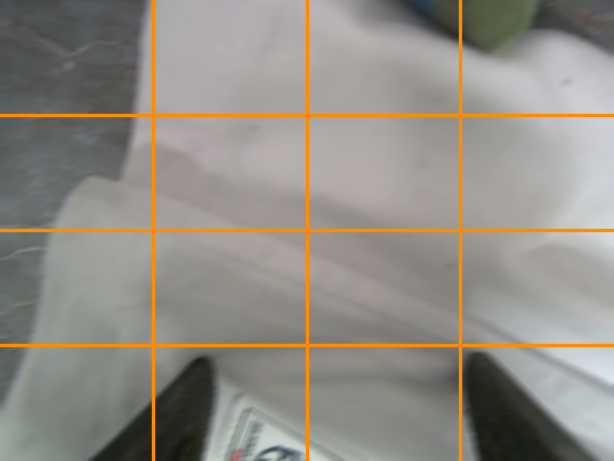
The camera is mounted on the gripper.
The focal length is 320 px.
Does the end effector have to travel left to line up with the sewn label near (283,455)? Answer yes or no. Yes
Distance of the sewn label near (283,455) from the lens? 9.8 cm
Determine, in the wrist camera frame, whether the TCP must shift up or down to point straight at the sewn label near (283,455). Down
